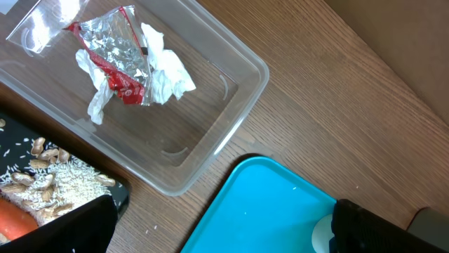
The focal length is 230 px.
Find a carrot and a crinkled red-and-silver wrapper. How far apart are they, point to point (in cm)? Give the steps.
Carrot: at (17, 222), depth ≈ 28.4 cm
Crinkled red-and-silver wrapper: at (109, 34), depth ≈ 27.1 cm
Difference across the image ≈ 26.1 cm
Depth difference = 28.4 - 27.1 = 1.3 cm
Total distance = sqrt(difference across the image^2 + depth difference^2) = sqrt(26.1^2 + 1.3^2) = 26.1 cm
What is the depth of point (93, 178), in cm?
31.6
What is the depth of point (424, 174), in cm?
41.7
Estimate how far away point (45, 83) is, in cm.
31.4
